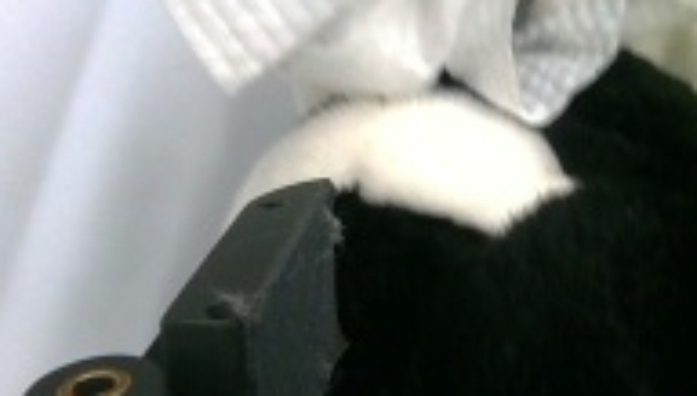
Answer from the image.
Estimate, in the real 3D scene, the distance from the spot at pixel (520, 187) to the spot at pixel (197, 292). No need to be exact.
About 0.07 m.
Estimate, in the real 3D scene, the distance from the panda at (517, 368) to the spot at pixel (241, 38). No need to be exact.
About 0.07 m.
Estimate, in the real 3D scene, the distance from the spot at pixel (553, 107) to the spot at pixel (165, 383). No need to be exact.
About 0.10 m.
